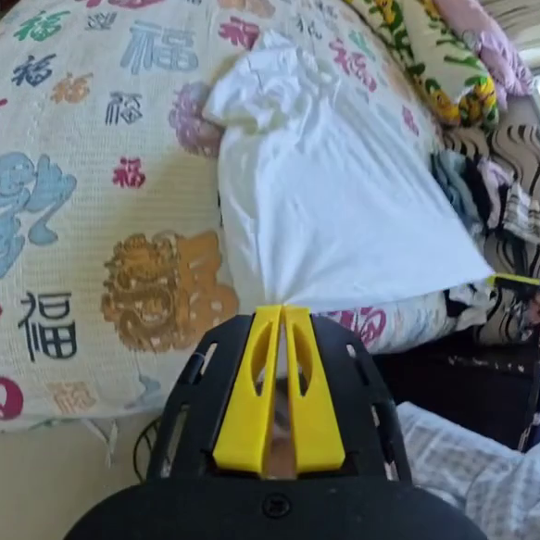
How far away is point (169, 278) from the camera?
379mm

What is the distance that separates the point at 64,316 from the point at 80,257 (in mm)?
85

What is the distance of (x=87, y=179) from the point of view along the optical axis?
12.89 inches

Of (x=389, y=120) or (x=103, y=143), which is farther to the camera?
(x=389, y=120)

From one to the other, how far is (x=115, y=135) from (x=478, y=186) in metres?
1.17

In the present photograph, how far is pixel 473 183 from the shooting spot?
824 mm

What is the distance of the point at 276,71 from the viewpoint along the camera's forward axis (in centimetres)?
51.9

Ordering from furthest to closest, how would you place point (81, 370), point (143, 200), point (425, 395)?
point (425, 395) → point (143, 200) → point (81, 370)

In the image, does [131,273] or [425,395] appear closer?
[131,273]

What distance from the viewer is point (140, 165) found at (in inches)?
14.55

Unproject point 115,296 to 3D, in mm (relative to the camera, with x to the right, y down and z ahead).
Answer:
(-221, 33, 334)

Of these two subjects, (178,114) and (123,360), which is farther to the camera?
(178,114)

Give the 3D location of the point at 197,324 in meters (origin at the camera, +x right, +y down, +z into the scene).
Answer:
(-0.111, 0.082, 0.384)

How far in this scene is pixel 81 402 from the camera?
29.8cm

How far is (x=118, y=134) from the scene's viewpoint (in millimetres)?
352

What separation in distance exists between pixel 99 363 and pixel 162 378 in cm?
9.7

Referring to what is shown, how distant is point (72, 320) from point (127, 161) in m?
0.25

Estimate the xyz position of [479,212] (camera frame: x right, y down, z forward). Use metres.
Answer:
(0.808, -0.250, 0.806)

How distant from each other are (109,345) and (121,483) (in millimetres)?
859

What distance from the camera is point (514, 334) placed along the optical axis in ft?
2.74

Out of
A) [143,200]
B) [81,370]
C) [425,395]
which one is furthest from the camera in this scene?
[425,395]

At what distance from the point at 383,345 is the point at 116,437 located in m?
0.95

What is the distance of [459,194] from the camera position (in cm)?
83.0
